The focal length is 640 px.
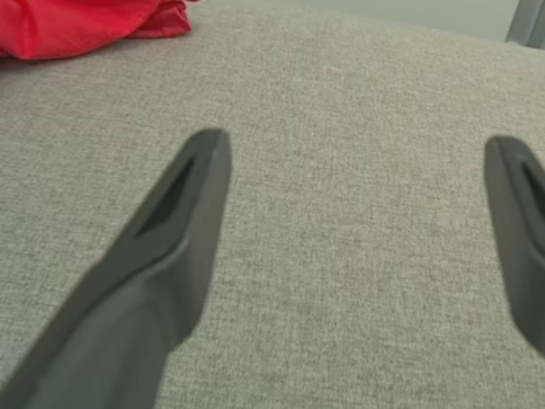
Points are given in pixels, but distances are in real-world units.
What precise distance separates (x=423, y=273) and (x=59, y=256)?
0.452 feet

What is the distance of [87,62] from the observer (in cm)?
33.7

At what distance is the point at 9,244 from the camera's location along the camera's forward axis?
24.5 centimetres

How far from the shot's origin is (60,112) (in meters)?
0.304

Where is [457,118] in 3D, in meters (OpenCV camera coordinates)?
(0.103, -0.047, 0.343)

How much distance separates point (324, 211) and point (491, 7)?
548mm

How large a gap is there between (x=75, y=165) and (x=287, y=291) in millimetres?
107

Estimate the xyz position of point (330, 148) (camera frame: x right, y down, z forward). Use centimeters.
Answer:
(2.8, -2.7, 30.7)

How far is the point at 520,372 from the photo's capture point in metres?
0.229

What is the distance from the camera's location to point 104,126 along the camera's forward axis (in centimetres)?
29.9

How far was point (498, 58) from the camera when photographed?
0.412 m

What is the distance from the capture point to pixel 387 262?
0.845 ft

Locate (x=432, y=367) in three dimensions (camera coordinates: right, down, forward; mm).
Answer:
(56, 57, 227)

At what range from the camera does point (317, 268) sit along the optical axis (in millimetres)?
252

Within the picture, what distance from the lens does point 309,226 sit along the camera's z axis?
266 millimetres
